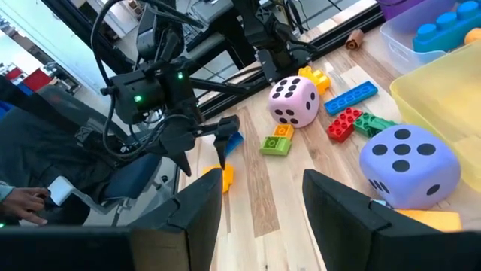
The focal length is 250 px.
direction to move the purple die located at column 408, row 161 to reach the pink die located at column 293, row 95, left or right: left
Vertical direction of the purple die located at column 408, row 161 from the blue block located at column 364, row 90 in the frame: down
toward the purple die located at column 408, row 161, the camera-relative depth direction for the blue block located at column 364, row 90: closer
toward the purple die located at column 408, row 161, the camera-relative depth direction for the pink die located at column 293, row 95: closer
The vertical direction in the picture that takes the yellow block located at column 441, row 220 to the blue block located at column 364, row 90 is up.
